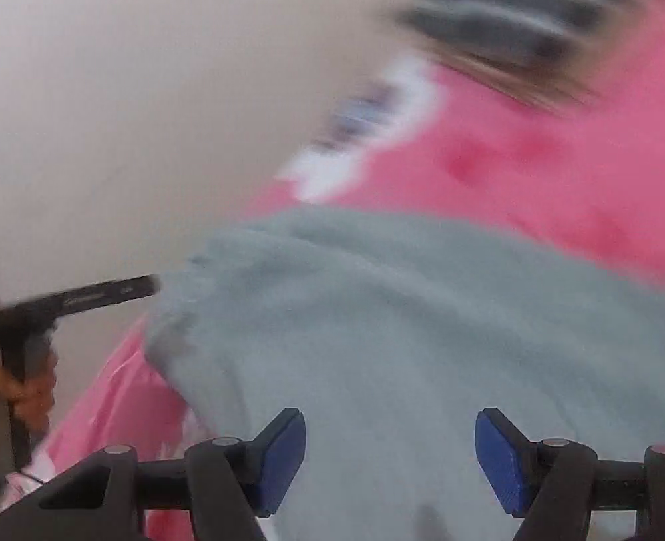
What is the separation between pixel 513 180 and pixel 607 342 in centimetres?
17.5

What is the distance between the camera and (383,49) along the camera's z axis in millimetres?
1271

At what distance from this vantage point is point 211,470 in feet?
0.271

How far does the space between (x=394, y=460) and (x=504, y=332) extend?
0.104 metres

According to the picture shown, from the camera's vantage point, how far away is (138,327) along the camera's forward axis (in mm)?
638

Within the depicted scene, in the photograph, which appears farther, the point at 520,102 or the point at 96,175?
the point at 96,175

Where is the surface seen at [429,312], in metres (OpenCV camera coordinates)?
(0.066, 0.028, 0.335)

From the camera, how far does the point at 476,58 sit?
48.0cm

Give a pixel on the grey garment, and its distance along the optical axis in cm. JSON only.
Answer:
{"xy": [428, 351], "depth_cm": 31.8}

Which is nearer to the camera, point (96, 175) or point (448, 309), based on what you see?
point (448, 309)

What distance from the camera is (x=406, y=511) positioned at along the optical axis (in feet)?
0.843

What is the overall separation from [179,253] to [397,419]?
1174 mm

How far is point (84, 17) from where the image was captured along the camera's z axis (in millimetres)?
954

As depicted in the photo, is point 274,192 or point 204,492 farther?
point 274,192

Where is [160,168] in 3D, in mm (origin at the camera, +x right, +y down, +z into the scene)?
(-448, -266, 1224)

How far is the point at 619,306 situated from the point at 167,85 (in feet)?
3.762

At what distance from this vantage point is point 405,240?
14.82 inches

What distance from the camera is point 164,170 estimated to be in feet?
4.033
